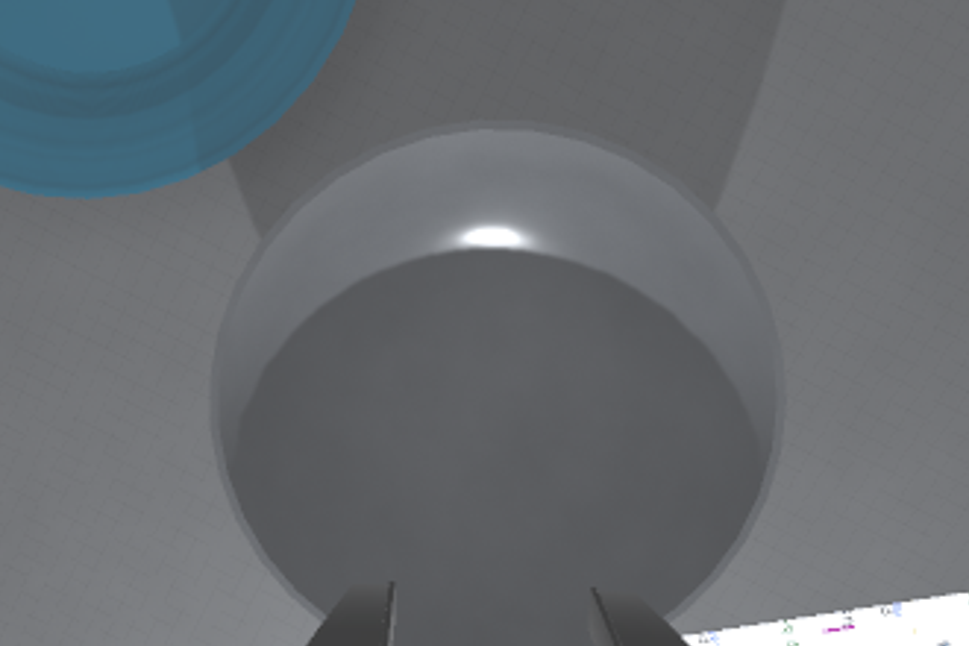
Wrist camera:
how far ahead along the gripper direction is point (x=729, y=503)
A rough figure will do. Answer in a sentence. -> Projected onto the approach axis, the distance from the fingertips to point (x=729, y=503) comes to 0.14 metres.
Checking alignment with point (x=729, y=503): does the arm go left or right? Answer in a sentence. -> To grasp point (x=729, y=503), the jaws have to slide right.
